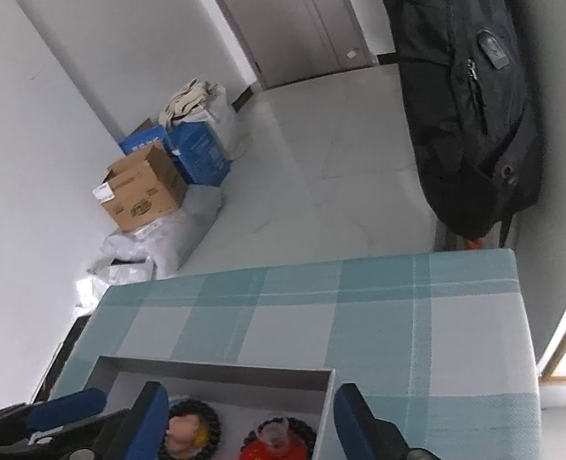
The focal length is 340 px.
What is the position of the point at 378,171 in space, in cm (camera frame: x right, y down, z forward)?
(32.9, -21.0, 115.1)

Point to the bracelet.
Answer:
(189, 434)

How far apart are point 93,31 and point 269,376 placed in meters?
1.672

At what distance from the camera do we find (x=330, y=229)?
100.8 cm

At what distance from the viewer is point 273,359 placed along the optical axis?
23.9cm

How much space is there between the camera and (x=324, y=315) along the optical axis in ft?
0.834

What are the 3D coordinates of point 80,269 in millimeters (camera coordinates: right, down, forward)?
(-723, 114, 1072)

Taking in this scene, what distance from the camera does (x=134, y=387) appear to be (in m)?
0.229

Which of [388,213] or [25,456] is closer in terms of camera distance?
[25,456]

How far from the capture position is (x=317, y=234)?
1007 millimetres

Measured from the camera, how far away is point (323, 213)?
3.525 feet

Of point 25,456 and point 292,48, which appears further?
point 292,48

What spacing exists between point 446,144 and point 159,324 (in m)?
0.375

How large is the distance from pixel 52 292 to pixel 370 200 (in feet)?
3.578

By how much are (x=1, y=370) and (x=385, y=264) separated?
1118 millimetres

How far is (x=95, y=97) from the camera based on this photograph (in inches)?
48.40

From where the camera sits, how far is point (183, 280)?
352 millimetres
